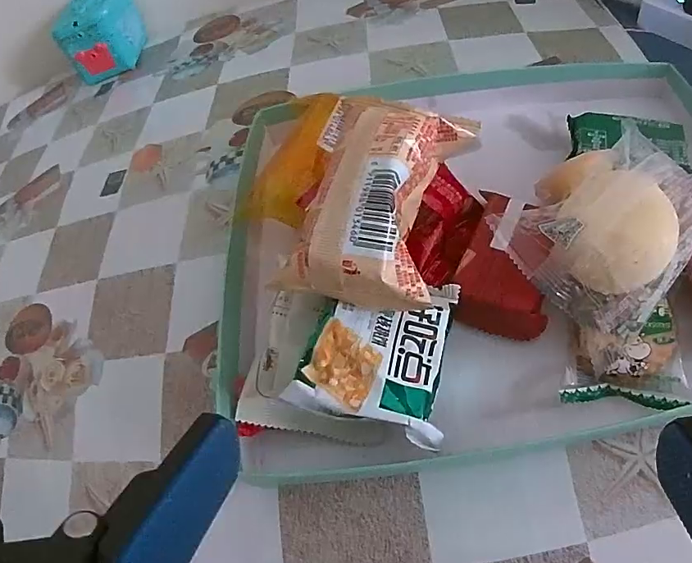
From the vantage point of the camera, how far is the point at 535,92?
30.7 centimetres

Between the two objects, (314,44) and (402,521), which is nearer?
(402,521)

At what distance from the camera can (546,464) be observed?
0.20 metres

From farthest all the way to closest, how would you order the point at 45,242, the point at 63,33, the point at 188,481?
the point at 63,33, the point at 45,242, the point at 188,481

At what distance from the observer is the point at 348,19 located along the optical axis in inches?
16.78

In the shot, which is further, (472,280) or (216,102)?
(216,102)

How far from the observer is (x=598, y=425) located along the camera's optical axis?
7.88 inches

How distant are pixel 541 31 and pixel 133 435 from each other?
0.42 m

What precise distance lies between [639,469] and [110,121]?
0.49m

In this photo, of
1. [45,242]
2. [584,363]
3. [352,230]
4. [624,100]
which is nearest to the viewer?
[352,230]

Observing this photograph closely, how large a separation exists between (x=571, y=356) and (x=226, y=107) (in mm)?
317

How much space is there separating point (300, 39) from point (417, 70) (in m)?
0.13

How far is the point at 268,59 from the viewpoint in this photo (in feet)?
1.36

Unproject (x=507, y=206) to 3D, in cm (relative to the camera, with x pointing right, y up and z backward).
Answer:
(8.0, 3.8, -24.1)

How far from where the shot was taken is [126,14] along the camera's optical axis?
447mm

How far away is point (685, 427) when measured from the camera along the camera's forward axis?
82 mm

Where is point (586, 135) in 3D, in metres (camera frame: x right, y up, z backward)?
(0.136, 0.084, -0.257)

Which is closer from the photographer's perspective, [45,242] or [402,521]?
[402,521]

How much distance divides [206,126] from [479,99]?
8.31 inches

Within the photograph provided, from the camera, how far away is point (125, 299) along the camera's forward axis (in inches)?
12.00

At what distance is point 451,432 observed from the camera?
217 millimetres

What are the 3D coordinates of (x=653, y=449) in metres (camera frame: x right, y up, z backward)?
(0.136, -0.078, -0.189)

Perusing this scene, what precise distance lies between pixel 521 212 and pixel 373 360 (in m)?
0.11
